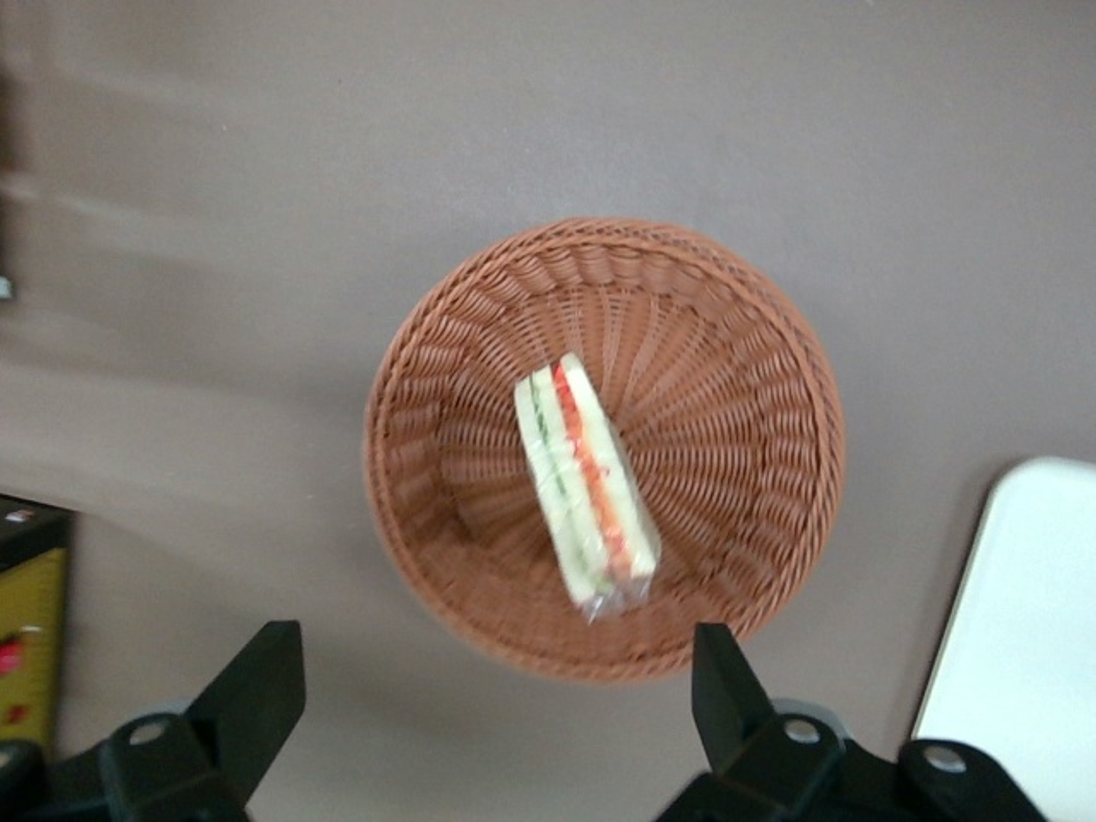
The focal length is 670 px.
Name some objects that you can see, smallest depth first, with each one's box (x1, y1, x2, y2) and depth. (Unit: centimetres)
1. wrapped sandwich: [514, 353, 661, 620], 34.8 cm
2. brown wicker basket: [365, 219, 844, 682], 43.6 cm
3. yellow and black box: [0, 495, 74, 755], 45.0 cm
4. white tray: [914, 457, 1096, 822], 47.4 cm

